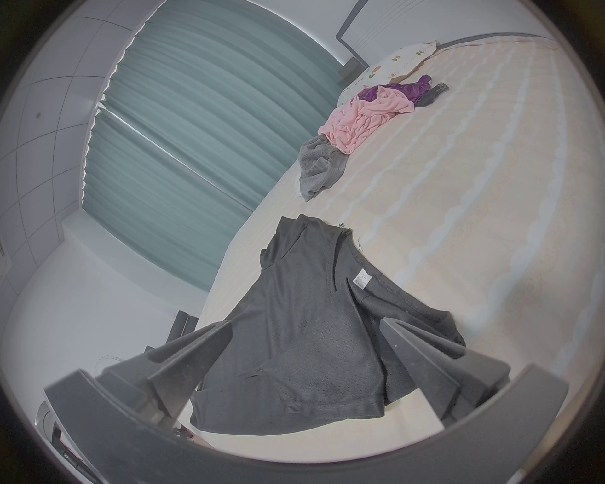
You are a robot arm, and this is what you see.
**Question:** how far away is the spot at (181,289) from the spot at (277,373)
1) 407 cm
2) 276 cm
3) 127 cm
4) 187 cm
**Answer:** 2

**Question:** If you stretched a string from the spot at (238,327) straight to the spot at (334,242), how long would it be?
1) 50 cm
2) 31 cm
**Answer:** 2

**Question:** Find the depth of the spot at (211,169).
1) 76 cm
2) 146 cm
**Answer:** 2

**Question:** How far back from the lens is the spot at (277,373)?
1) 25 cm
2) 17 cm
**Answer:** 2

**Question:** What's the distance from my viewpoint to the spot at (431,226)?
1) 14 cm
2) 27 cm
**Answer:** 1

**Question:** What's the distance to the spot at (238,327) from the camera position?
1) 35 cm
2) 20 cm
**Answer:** 1

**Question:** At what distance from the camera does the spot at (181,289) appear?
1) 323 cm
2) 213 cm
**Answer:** 2

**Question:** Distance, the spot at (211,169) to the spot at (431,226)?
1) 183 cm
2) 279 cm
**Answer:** 1

